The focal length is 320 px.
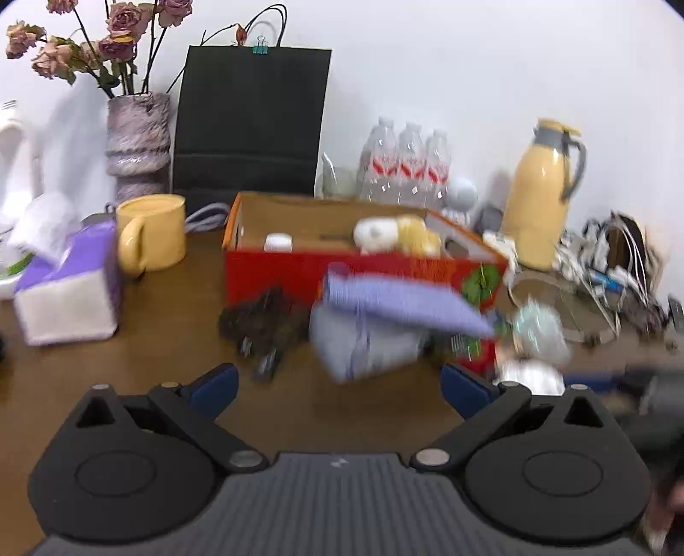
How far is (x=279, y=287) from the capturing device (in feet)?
0.969

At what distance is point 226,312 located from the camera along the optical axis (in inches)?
10.70

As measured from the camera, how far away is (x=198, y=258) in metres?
0.396

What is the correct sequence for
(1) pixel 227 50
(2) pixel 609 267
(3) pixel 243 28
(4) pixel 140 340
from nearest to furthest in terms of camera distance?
(4) pixel 140 340 → (1) pixel 227 50 → (3) pixel 243 28 → (2) pixel 609 267

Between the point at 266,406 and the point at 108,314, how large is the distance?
0.162m

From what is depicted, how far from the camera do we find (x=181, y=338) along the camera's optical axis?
25.6 centimetres

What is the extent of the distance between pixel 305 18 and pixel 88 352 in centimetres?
66.0

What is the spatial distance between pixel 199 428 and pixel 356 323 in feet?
0.551

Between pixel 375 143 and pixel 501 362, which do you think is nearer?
pixel 501 362

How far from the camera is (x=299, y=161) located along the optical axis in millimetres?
506

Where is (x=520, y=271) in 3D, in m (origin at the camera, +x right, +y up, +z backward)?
(0.337, 0.029, -0.535)

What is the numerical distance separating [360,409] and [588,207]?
1.061 meters

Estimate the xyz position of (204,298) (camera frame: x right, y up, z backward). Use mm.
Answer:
(-145, -12, -318)

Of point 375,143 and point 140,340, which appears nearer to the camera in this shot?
point 140,340

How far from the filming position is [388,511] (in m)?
0.044

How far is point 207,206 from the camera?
46.4cm

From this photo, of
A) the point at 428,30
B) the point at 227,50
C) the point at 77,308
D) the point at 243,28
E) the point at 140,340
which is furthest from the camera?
the point at 428,30

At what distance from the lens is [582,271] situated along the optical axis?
0.561m

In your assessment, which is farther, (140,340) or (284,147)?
(284,147)

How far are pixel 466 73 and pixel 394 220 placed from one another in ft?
1.436

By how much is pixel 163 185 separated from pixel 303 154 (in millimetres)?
272

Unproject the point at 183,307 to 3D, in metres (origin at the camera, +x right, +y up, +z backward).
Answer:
(-0.161, -0.020, -0.298)

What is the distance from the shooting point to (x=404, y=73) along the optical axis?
1.823ft
